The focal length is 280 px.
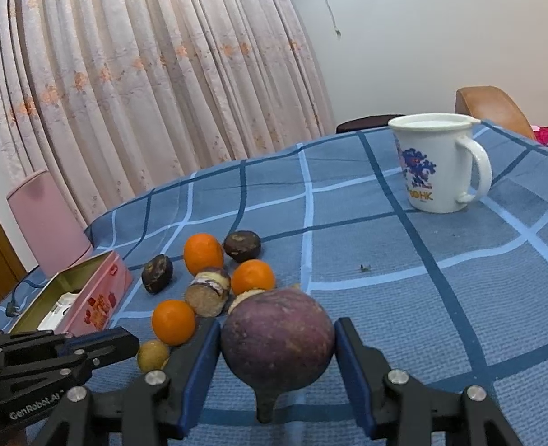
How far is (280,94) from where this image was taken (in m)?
2.05

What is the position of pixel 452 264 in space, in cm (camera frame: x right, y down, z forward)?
(14.1, 2.9, 18.3)

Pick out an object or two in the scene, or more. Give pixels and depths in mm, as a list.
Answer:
- dark stem (265, 403): 105 mm
- blue checked tablecloth (464, 307): 142 mm

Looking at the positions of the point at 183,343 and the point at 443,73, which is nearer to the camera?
the point at 183,343

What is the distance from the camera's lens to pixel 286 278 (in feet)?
0.77

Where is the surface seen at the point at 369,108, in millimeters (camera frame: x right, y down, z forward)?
(871, -1081, 2315)

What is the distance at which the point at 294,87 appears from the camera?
6.881 feet

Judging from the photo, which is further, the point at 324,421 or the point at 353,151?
the point at 353,151

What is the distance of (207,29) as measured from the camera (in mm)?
1408

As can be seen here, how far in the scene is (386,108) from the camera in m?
2.23

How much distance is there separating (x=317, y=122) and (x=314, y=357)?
2.46 meters

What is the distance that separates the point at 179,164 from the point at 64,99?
72.4 cm

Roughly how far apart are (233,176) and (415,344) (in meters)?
0.40

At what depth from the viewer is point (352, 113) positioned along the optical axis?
2.42 metres

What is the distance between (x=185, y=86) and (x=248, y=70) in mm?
554

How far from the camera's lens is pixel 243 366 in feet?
0.31

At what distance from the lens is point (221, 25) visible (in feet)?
4.92

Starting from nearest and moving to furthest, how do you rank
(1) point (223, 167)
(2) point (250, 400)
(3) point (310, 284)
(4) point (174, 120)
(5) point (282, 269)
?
(2) point (250, 400) → (3) point (310, 284) → (5) point (282, 269) → (1) point (223, 167) → (4) point (174, 120)
